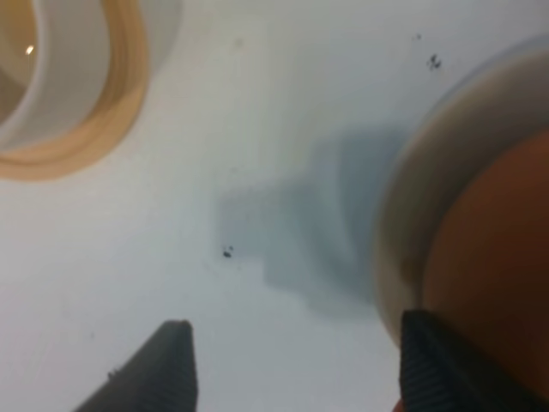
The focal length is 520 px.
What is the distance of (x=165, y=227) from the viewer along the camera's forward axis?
0.169 meters

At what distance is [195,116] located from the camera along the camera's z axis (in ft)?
0.521

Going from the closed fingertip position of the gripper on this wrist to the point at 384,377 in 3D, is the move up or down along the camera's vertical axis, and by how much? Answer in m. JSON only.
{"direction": "down", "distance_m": 0.027}

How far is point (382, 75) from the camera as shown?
152 mm

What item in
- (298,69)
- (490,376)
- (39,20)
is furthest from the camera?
(298,69)

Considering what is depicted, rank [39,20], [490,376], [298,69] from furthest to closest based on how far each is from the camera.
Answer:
[298,69]
[39,20]
[490,376]

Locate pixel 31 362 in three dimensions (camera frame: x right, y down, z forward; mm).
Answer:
(-85, 54, 184)

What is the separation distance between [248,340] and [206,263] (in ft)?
0.101

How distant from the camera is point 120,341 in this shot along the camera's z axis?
0.180 metres

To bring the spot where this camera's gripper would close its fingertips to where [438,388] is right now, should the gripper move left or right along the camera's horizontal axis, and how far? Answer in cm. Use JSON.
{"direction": "right", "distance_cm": 2.5}

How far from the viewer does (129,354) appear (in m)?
0.180

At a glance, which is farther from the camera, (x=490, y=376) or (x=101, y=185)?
(x=101, y=185)

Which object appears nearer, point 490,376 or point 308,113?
point 490,376

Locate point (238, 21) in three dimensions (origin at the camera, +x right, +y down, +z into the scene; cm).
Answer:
(-1.0, -5.5, 15.1)

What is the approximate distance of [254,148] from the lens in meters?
0.160

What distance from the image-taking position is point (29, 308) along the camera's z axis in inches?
7.06

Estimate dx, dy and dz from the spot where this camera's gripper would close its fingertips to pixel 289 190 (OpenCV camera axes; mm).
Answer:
(1, -36, 43)

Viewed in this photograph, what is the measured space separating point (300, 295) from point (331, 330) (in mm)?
16

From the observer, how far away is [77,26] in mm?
119

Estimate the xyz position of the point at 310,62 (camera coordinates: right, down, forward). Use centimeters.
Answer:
(1.1, -4.3, 15.3)

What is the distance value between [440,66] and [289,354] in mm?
104

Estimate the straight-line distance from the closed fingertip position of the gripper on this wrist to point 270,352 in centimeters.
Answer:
6.1

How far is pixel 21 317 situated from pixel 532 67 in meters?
0.180

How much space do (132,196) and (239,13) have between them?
0.066 metres

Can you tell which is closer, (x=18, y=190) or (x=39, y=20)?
(x=39, y=20)

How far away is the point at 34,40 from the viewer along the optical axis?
140 millimetres

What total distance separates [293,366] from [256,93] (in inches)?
3.63
